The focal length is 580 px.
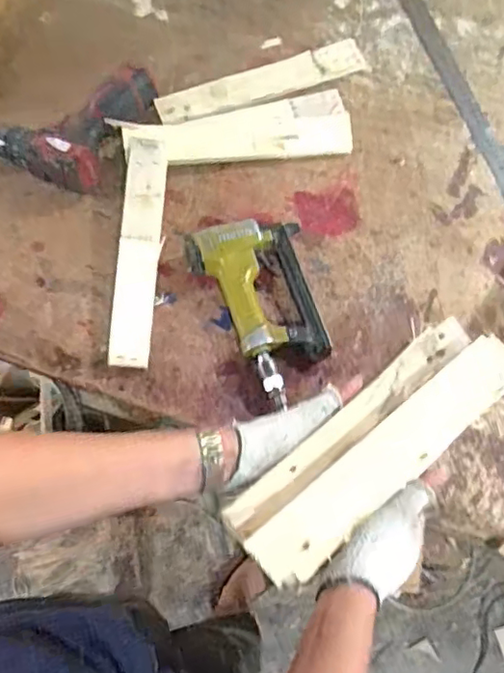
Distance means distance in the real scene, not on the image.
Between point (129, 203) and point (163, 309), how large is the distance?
13.3 centimetres

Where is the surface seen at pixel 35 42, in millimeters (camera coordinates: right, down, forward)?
(-295, -393, 903)

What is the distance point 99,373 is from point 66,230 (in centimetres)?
19.4

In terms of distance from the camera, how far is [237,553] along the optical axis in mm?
1266

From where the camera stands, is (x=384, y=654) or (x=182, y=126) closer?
(x=182, y=126)

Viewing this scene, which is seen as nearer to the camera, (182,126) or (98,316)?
(98,316)

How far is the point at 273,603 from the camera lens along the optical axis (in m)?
1.202

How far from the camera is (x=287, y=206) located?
2.545ft

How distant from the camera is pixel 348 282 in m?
0.724

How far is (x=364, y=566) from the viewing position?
0.436 metres

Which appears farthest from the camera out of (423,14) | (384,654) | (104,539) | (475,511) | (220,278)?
(104,539)

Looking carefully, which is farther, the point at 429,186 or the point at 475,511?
the point at 429,186

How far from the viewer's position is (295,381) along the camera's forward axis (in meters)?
0.673

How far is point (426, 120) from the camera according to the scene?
0.810 metres

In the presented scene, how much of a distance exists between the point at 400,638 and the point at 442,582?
0.517ft

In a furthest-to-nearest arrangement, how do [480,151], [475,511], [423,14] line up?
[423,14], [480,151], [475,511]

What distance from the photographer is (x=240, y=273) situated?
0.698m

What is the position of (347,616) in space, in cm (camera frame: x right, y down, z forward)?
(7.1, 21.1, 40.6)

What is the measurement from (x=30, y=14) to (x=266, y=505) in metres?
0.793

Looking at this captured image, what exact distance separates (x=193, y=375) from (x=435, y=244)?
1.113ft

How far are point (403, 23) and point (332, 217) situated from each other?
12.26 inches

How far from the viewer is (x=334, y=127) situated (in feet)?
2.581

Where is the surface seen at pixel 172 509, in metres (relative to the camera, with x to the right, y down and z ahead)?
(-0.186, 0.404, 1.319)
